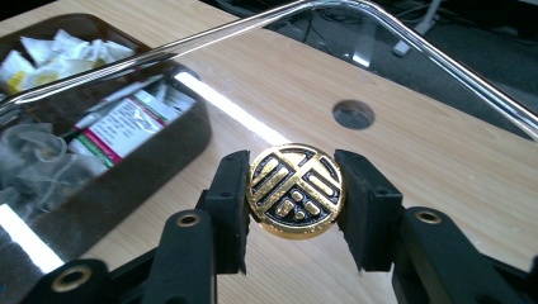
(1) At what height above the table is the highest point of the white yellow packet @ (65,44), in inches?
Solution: 2.3 inches.
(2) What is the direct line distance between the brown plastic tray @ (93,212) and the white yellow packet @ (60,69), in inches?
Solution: 7.0 inches.
